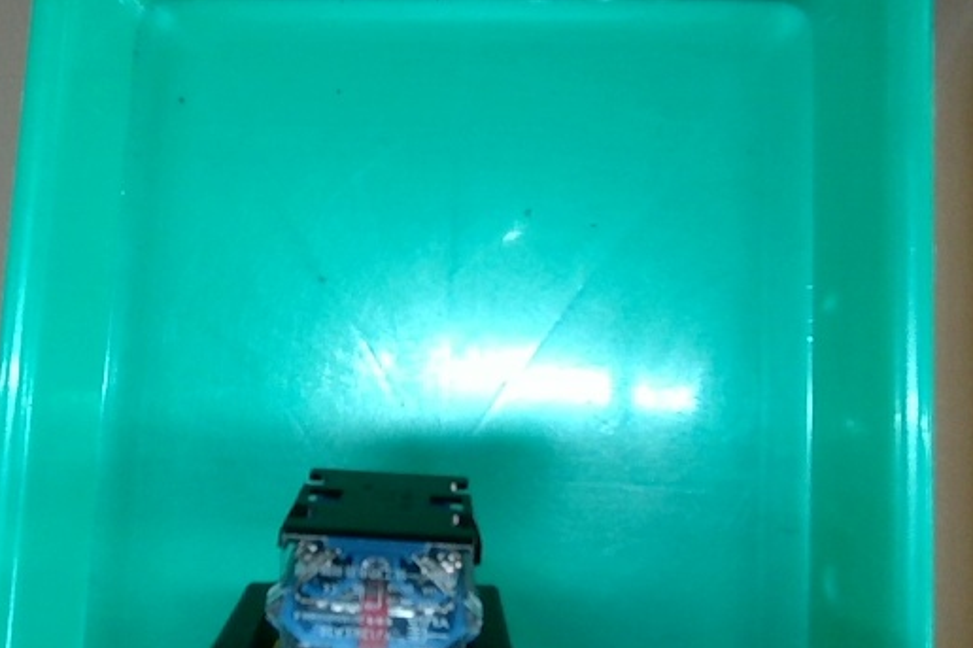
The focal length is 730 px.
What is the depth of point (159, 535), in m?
0.22
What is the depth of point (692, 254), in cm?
21.7
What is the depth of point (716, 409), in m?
0.21
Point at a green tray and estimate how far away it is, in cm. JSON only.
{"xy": [529, 201], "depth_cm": 22.2}
